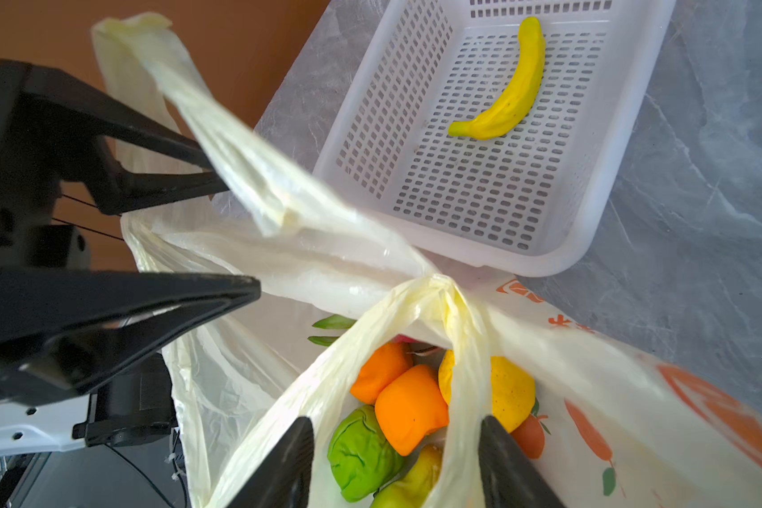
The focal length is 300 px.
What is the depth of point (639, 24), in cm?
22.6
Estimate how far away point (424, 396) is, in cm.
25.7
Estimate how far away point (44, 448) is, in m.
0.277
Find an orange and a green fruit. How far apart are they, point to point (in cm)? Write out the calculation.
Orange: pixel (412, 414), depth ~ 25.3 cm
Green fruit: pixel (397, 503), depth ~ 24.3 cm
Offset across the image ~ 6.4 cm
Depth offset = 25.3 - 24.3 = 1.0 cm
Straight-line distance = sqrt(offset across the image**2 + depth offset**2) = sqrt(6.4**2 + 1.0**2) = 6.5 cm
